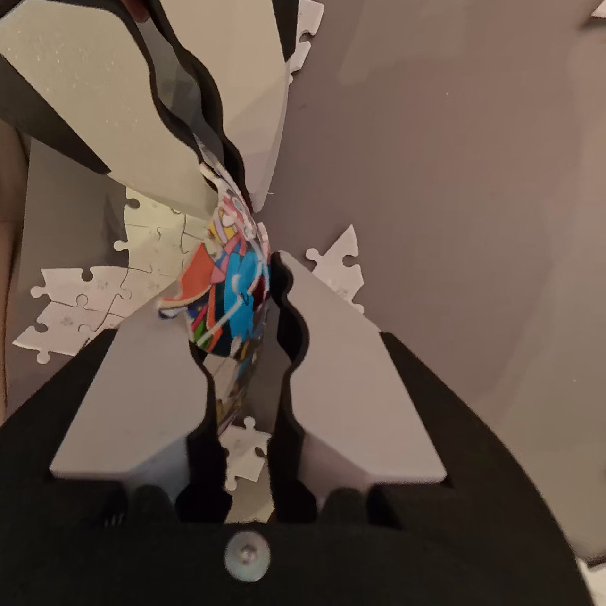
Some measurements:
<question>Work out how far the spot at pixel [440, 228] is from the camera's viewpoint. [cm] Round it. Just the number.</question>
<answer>17</answer>
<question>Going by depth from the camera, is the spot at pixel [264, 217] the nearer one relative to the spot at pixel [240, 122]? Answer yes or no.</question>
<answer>No</answer>
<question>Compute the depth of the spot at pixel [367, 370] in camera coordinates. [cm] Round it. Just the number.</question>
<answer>9</answer>
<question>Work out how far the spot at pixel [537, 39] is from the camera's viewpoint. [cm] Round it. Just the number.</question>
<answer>16</answer>
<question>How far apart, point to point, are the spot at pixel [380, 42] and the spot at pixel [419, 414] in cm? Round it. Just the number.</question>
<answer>16</answer>
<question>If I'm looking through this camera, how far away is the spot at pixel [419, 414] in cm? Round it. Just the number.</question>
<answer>8</answer>
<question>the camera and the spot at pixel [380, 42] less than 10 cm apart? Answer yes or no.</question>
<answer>No</answer>
